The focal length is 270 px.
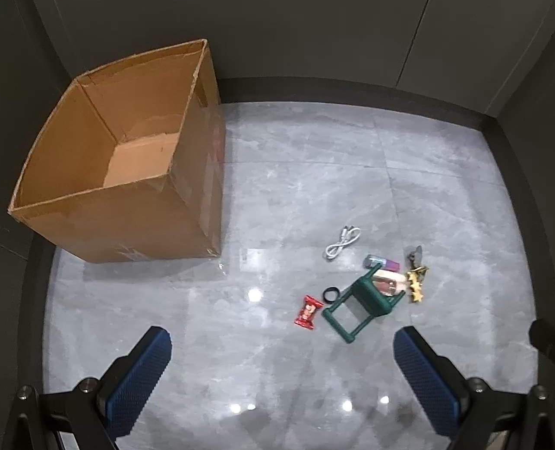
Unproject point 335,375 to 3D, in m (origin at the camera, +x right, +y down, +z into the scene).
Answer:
(0.084, 0.217, 0.334)

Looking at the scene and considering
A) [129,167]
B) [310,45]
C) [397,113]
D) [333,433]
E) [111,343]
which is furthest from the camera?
[397,113]

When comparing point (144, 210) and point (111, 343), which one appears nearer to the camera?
point (144, 210)

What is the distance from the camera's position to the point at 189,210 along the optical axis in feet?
0.883

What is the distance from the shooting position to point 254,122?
528 mm

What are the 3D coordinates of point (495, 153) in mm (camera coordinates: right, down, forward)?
(562, -205, 496)

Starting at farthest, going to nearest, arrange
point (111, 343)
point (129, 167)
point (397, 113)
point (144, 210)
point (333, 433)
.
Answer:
point (397, 113) > point (129, 167) > point (111, 343) > point (333, 433) > point (144, 210)

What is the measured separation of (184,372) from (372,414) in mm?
294

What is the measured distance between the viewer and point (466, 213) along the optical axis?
0.450 metres

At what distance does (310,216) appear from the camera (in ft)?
1.440

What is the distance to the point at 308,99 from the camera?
55.5 cm

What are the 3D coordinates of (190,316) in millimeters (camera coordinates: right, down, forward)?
(-133, 137, 368)

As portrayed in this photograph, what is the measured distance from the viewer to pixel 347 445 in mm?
284

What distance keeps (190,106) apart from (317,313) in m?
0.327

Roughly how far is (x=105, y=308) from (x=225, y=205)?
0.915 ft

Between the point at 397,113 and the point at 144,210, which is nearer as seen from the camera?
the point at 144,210

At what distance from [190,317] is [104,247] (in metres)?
0.170

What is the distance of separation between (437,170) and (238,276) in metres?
0.462

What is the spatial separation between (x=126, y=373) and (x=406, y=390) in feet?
1.353

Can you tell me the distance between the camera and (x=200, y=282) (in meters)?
0.390

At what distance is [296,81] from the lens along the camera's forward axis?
50.4 centimetres

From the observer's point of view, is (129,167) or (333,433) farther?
(129,167)

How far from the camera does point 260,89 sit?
0.525m
